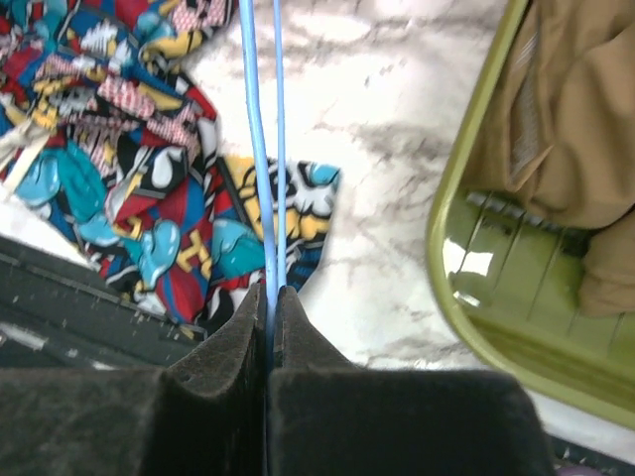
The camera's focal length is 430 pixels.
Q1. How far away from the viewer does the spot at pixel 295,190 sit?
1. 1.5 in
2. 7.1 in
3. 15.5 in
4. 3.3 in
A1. 3.

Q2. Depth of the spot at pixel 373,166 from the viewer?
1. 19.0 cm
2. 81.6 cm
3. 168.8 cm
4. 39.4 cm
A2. 4.

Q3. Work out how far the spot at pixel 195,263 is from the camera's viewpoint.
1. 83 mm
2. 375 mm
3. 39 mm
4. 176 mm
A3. 2.

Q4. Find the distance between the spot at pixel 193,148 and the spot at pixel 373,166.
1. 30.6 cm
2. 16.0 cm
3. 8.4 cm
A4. 2.

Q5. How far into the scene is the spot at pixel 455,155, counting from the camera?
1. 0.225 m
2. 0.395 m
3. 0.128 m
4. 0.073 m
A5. 1.

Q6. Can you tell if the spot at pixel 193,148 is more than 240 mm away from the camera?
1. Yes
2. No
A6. 1.

